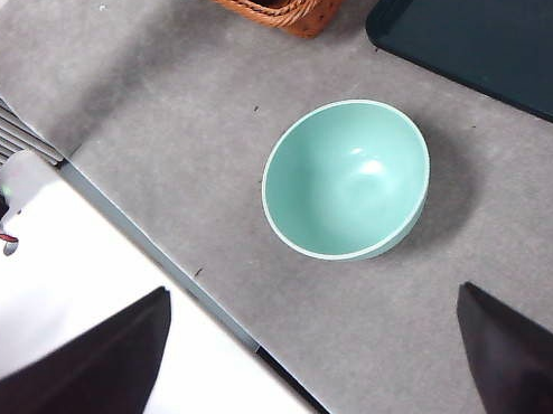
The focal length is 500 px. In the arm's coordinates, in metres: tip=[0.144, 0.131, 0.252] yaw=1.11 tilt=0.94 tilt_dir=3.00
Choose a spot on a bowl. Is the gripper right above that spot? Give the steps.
Bowl: pixel (347, 178)
Going straight down, the gripper lands at: (460, 399)
Gap right in the picture ≈ -0.065 m
Gap up in the picture ≈ 0.162 m
Picture right, in the arm's axes = (cos(yaw), sin(yaw)) = (cos(1.11), sin(1.11)) = (0.445, 0.896)
Picture up, in the arm's axes = (-sin(yaw), cos(yaw)) = (-0.896, 0.445)
Move = gap right × picture right + gap up × picture up = -0.065 × (0.445, 0.896) + 0.162 × (-0.896, 0.445) = (-0.174, 0.014) m
New position = tip + move = (0.144, 0.131) + (-0.174, 0.014) = (-0.030, 0.145) m
Distance to move = √((-0.174)² + 0.014²) = 0.175 m
Lined up (within 0.02 m)? 0.175 ≥ 0.02, so no
